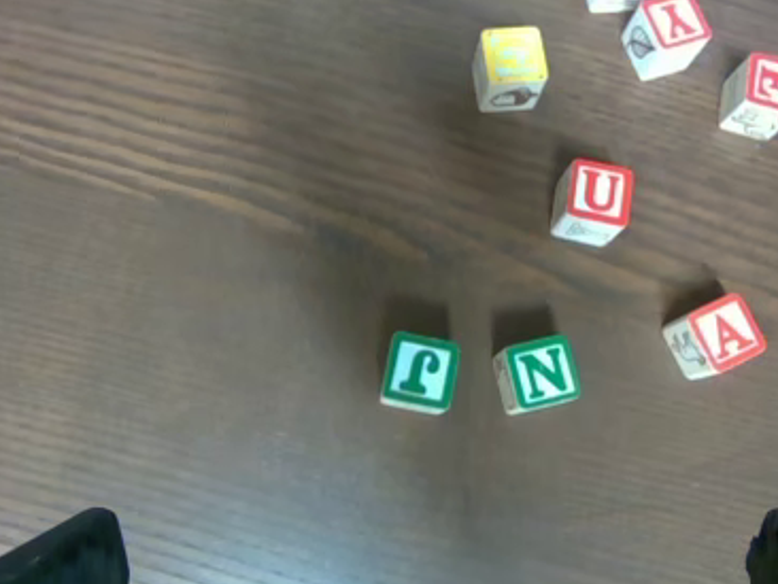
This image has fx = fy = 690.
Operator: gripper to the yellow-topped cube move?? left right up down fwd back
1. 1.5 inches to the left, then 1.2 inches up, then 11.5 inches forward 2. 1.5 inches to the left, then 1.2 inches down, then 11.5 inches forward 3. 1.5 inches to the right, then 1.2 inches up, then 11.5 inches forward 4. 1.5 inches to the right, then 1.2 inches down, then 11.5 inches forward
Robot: 3
